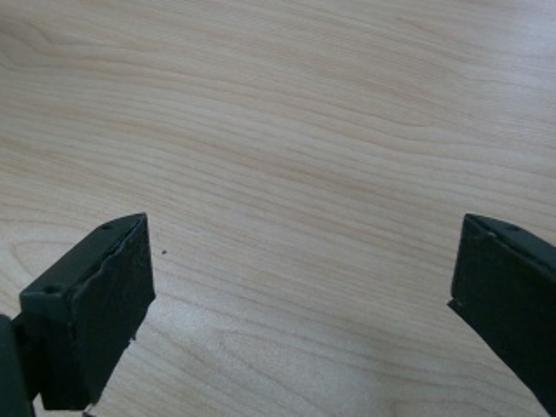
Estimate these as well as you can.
Query: How far is the point at (162, 134) from where the picture was taken (centimeters)? Answer in a sentence.
Result: Seen from the camera, the point at (162, 134) lies at a depth of 17.9 cm.
Query: How far is the point at (221, 65) from where the picture was taken (centimeters)? Answer in a sentence.
Result: Seen from the camera, the point at (221, 65) lies at a depth of 21.1 cm.
Query: How far is the point at (403, 51) from where the picture was taken (centimeters)? Answer in a sentence.
Result: Seen from the camera, the point at (403, 51) lies at a depth of 22.2 cm.
Query: How far is the point at (207, 391) from where the picture was taken (centimeters)? Answer in a sentence.
Result: Seen from the camera, the point at (207, 391) lies at a depth of 11.6 cm.
Query: How far is the point at (423, 362) from where the picture was taken (centimeters)? Answer in a sentence.
Result: Seen from the camera, the point at (423, 362) lies at a depth of 12.3 cm.
